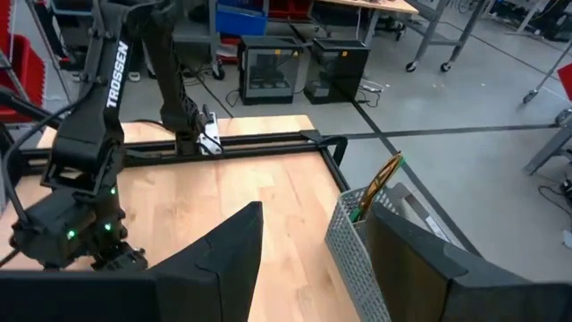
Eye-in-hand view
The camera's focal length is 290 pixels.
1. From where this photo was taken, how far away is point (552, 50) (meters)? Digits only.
5.15
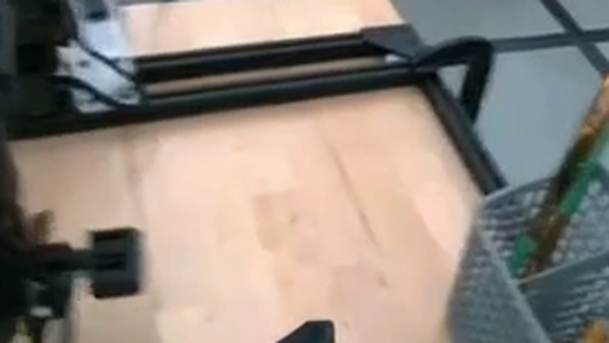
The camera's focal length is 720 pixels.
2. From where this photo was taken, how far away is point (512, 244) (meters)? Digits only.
0.50
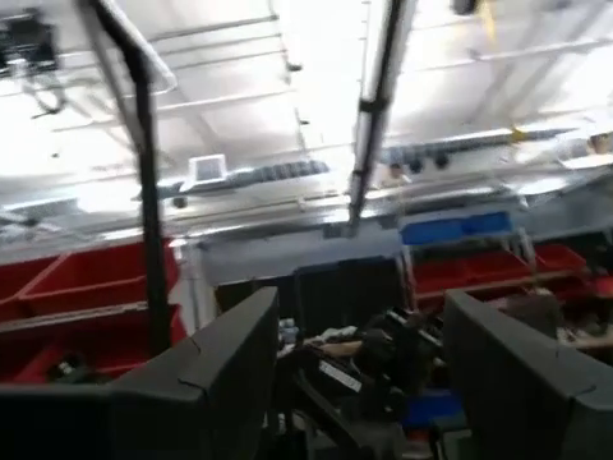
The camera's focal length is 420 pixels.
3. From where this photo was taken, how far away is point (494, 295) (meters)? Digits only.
3.85
